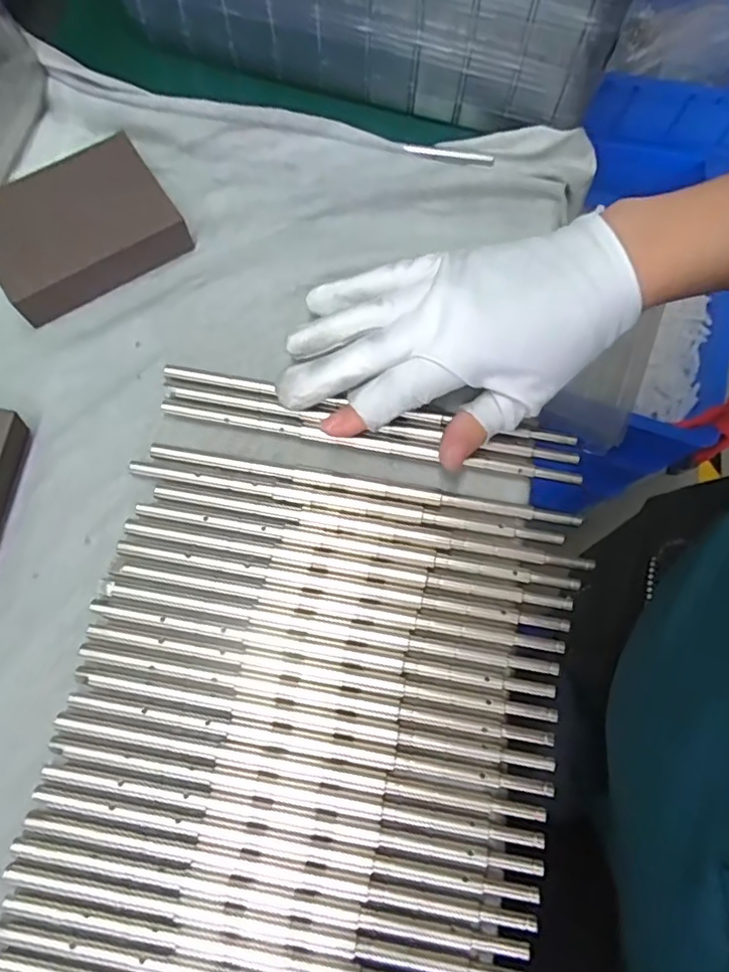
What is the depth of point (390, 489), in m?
0.296
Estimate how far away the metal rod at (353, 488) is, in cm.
29.5
